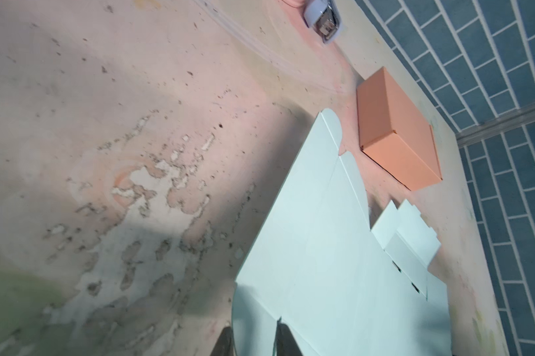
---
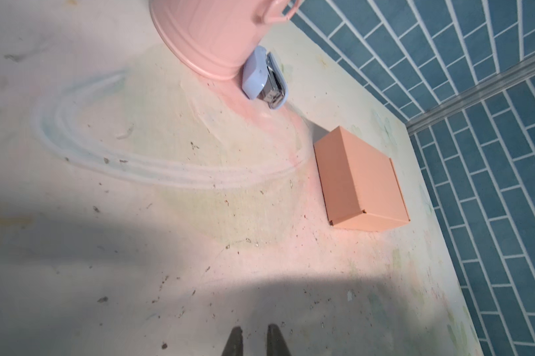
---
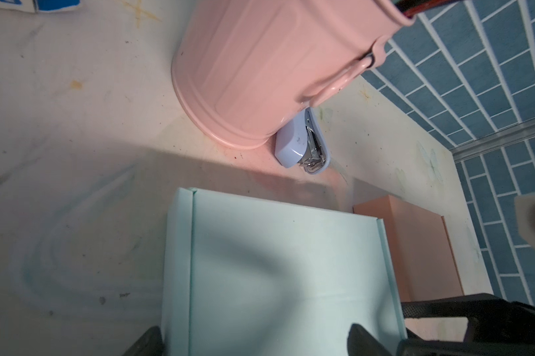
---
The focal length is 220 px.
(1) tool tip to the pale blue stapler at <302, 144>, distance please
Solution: 13.8 centimetres
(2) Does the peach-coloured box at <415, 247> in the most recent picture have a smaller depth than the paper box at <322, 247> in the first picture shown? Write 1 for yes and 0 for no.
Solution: 0
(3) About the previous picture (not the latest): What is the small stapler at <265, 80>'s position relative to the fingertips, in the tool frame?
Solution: right by 1.4 centimetres, up by 9.3 centimetres and forward by 18.9 centimetres
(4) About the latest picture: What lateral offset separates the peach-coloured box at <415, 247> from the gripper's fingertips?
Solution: right by 16.7 centimetres
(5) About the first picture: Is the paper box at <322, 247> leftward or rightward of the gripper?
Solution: right
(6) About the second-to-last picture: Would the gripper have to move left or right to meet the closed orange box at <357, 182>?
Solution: right
